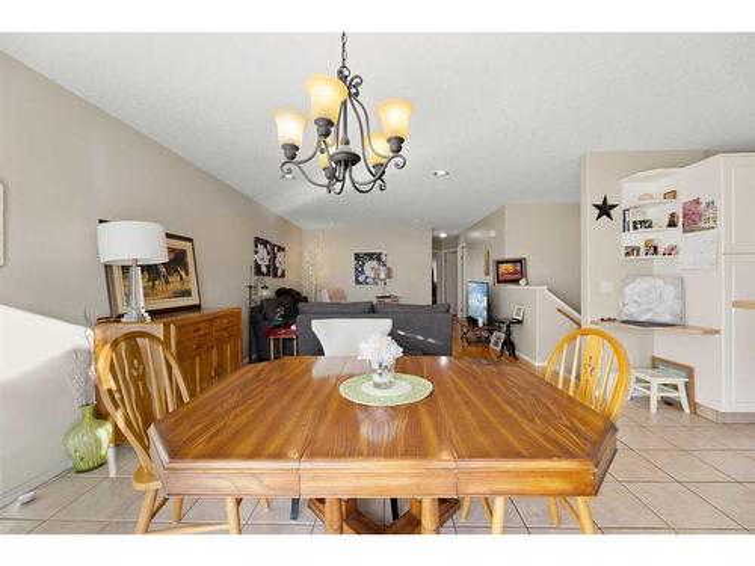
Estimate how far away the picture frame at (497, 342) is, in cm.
496.1
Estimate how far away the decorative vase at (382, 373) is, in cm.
121.5
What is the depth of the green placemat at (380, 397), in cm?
117.7
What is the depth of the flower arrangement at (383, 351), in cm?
120.6
